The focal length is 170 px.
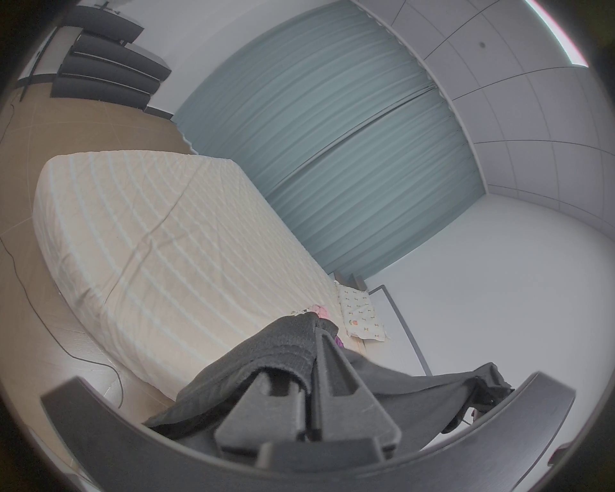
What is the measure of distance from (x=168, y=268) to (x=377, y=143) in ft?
6.61

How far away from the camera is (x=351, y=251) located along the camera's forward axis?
2023 mm

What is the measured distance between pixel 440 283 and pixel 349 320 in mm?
978

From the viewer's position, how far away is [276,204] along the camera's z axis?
1841mm

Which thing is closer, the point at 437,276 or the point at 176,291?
the point at 176,291

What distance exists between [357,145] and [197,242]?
1.74 metres

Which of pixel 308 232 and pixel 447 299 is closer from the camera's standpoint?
pixel 447 299

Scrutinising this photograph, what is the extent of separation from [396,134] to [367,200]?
83.3cm

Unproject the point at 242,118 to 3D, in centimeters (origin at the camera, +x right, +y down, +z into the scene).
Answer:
(-70.5, -140.0, 149.6)

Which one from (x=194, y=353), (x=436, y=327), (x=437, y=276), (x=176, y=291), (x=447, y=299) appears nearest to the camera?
(x=194, y=353)

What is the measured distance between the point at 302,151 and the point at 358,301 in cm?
166.7

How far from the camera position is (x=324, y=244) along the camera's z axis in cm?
200.0

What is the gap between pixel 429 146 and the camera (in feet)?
4.88

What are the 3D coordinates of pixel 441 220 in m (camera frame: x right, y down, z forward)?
(1.776, -0.325, 1.799)

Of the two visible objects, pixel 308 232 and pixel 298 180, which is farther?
pixel 308 232

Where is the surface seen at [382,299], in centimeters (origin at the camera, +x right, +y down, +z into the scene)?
(82.8, 58.4, 166.2)

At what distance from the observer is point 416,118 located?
4.550ft

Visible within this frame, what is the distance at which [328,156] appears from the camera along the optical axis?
5.343 feet

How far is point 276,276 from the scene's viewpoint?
90.9cm

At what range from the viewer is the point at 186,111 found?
142.8 centimetres

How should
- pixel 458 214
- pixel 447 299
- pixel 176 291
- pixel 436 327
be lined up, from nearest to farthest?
pixel 176 291 < pixel 436 327 < pixel 447 299 < pixel 458 214

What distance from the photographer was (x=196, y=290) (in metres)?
0.45

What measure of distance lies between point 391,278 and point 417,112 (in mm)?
1990
